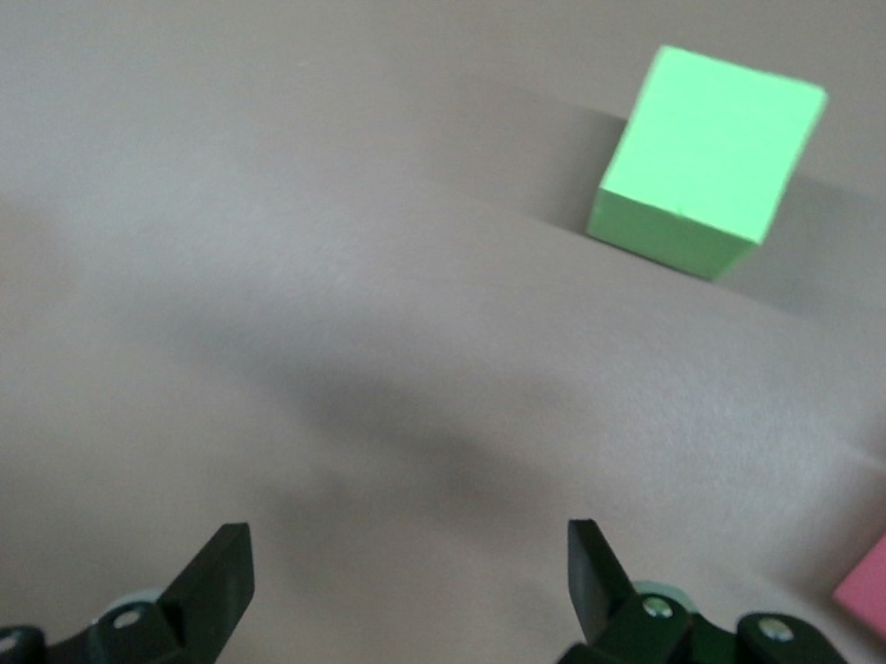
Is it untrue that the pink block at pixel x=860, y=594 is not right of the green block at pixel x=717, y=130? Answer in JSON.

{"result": "yes"}

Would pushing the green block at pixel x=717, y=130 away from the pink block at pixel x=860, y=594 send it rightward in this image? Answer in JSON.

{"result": "no"}

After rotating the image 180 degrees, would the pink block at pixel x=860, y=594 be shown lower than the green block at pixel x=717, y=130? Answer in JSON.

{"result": "no"}

